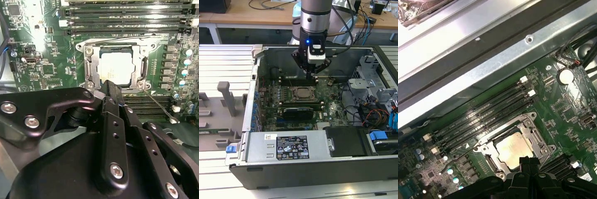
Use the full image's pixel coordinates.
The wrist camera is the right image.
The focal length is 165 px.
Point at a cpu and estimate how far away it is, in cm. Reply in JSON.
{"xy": [512, 147], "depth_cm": 23.0}
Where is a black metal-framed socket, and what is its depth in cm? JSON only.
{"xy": [532, 124], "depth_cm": 23.2}
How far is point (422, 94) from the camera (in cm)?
8.2
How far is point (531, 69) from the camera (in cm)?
23.4
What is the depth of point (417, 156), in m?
0.234
